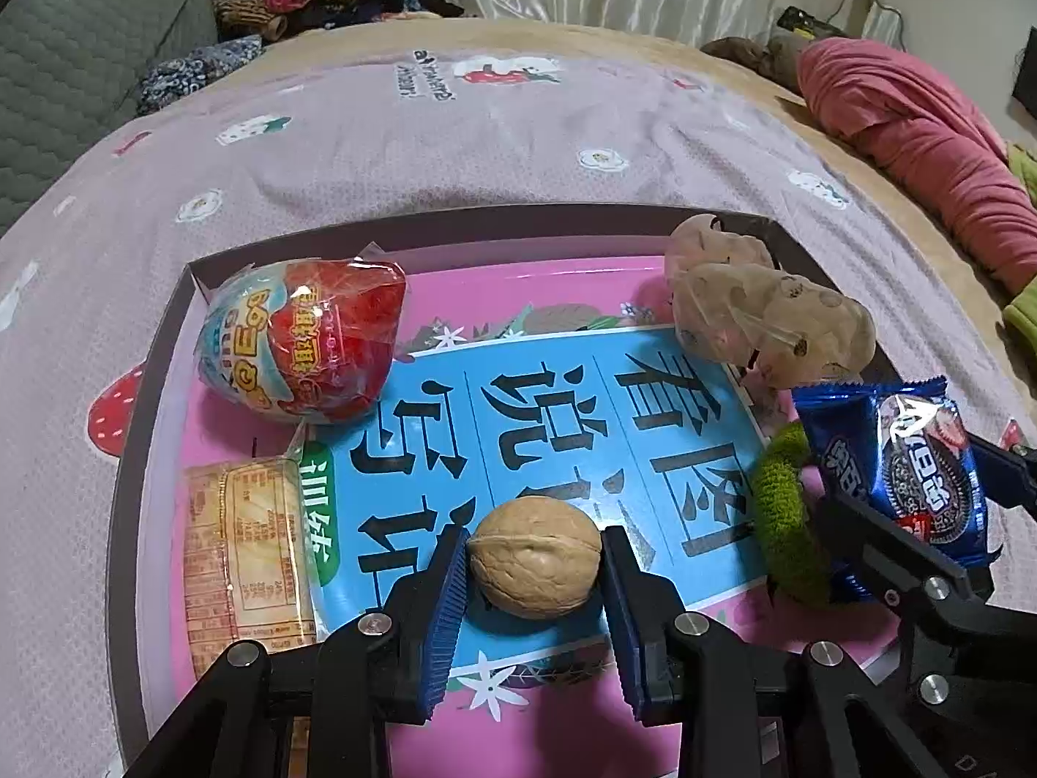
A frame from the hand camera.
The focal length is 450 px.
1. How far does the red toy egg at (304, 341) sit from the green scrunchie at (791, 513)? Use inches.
~6.3 in
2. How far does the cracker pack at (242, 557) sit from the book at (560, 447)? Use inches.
~4.2 in
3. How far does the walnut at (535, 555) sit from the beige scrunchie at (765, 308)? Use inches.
~4.7 in
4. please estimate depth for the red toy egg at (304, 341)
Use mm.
Estimated at 116 mm.
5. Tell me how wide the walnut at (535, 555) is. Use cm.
Approximately 3.2 cm.
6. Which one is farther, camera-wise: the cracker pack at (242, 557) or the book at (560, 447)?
The book.
